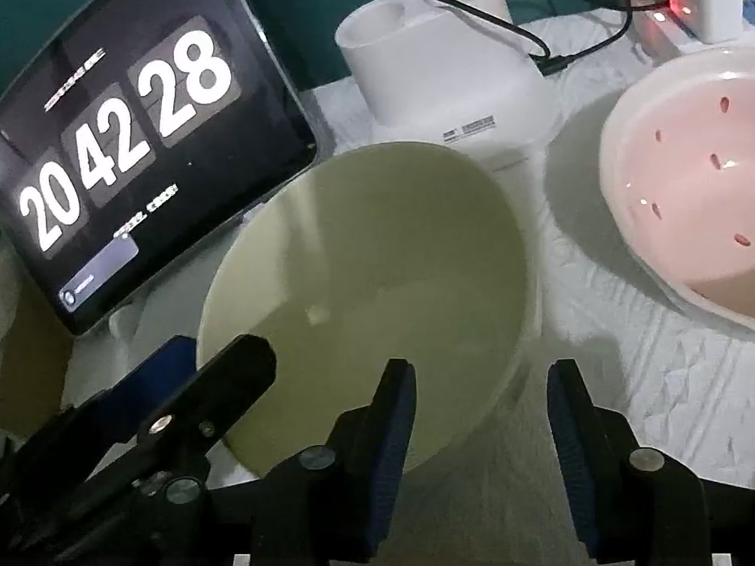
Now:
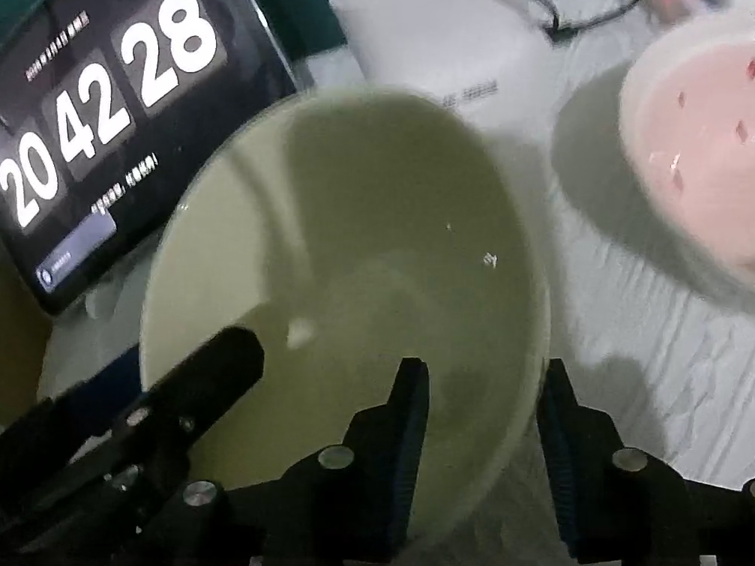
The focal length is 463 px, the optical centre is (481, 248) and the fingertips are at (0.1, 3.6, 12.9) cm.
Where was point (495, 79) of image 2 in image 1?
[492, 113]
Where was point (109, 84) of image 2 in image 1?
[127, 116]
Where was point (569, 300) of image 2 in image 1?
[559, 317]
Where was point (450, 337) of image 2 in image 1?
[449, 347]
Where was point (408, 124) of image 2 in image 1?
[420, 167]
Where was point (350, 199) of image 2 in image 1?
[362, 229]
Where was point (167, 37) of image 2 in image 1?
[183, 72]
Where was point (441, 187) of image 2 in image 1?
[442, 221]
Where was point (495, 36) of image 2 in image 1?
[491, 72]
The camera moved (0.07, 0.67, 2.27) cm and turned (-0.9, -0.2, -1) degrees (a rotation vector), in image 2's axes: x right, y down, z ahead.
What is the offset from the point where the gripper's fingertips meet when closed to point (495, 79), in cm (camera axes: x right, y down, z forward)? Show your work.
In image 1: (492, 113)
Lens distortion: too large to triangulate
Estimated depth ≈ 21.6 cm
Right of the camera ≈ 0.7 cm
Down from the camera ≈ -8.3 cm
Offset = (right, down, depth) - fingertips = (0.7, -8.3, 21.6) - (0.1, 3.6, 12.9) = (0.6, -11.9, 8.7) cm
Would the fingertips close on that exact spot? no
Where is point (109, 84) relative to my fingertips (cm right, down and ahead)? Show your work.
In image 1: (127, 116)
Lens distortion: too large to triangulate
Estimated depth ≈ 18.7 cm
Right of the camera ≈ -21.2 cm
Down from the camera ≈ -9.4 cm
Offset = (right, down, depth) - fingertips = (-21.2, -9.4, 18.7) - (0.1, 3.6, 12.9) = (-21.3, -13.0, 5.8) cm
Would the fingertips close on that exact spot? no
